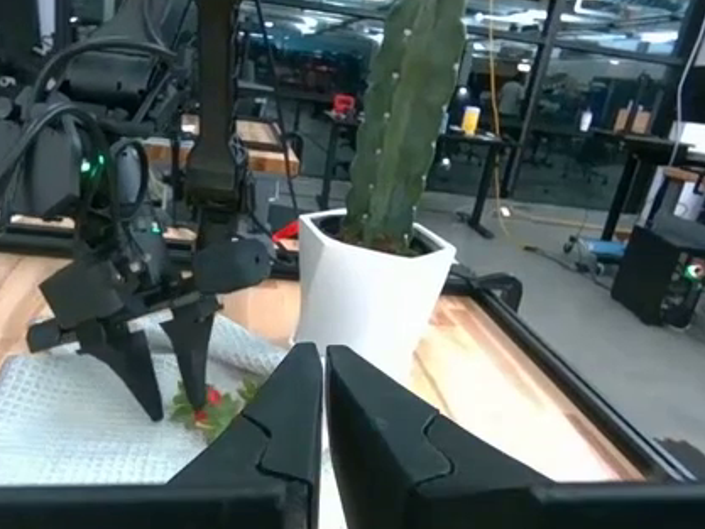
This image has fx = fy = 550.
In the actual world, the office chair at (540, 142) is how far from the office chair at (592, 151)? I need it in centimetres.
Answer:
46.0 centimetres
